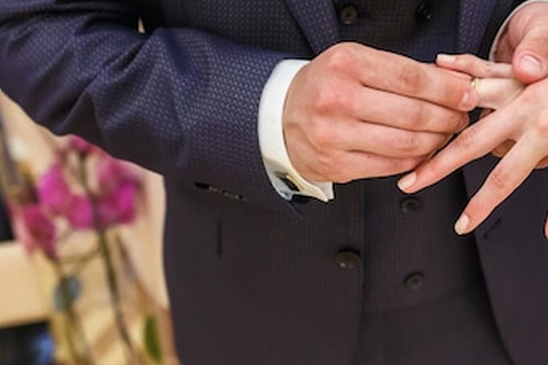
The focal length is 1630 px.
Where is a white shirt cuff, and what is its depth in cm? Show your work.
Position in the image: (278, 140)
Endpoints: (275, 66), (294, 195)
Size in pixels = √((294 - 275)² + (195 - 66)²) = 130 px
Real size ≈ 9.0 cm
Depth = focal length × real size / size in pixels = 1630 × 9.0 / 130 = 112.8 cm
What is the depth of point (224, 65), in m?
1.126
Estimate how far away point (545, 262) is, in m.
1.357
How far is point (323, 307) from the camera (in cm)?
126.1
